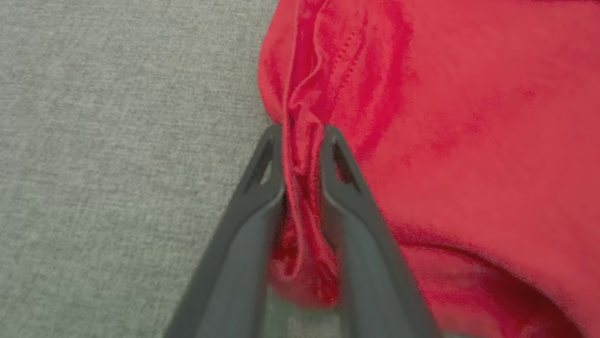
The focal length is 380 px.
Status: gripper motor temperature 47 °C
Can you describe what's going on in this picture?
A gripper with two dark fingers is closing around a bunched fold of red fabric, which has a line of stitching near the top. The fabric lies on a plain grey, woven-looking surface and spreads out to the right.
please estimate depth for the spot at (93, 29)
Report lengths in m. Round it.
0.14 m.
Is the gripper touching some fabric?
Yes, it looks that way.
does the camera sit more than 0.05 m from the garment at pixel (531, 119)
Yes.
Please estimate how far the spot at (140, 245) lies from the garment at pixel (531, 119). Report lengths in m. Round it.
0.12 m.
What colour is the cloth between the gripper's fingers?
Red.
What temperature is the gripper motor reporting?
The gripper motor is reporting 47 °C.
